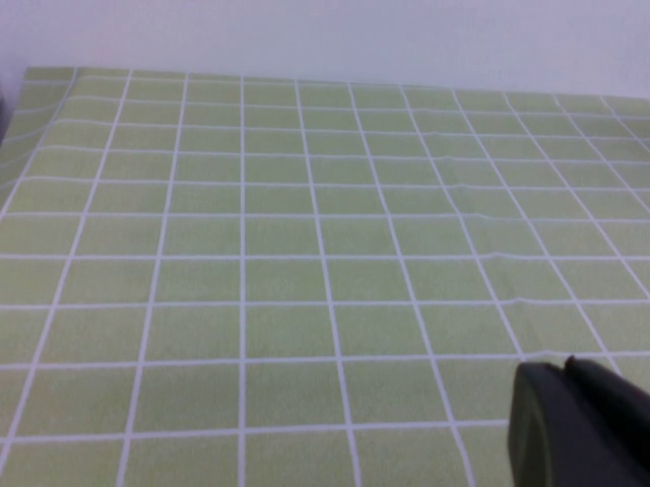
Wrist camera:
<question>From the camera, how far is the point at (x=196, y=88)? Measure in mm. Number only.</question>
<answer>547</answer>
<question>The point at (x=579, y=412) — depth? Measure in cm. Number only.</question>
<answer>9.3</answer>
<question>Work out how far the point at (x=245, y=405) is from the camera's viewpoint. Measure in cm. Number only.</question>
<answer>28.8</answer>
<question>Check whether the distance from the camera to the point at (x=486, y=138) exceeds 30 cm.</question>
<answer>yes</answer>
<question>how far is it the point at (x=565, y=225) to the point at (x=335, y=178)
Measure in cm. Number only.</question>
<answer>16.3</answer>
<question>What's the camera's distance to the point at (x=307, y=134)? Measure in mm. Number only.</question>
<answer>502</answer>
